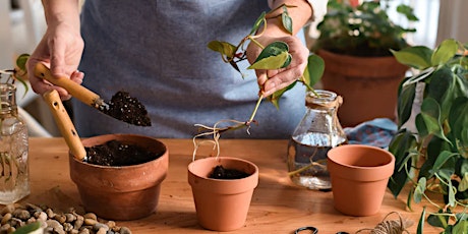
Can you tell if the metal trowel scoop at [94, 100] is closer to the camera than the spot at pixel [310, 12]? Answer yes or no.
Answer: Yes.
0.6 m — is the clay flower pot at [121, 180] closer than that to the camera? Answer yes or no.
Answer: No.
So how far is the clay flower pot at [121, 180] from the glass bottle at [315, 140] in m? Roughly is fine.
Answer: Roughly 0.3 m.
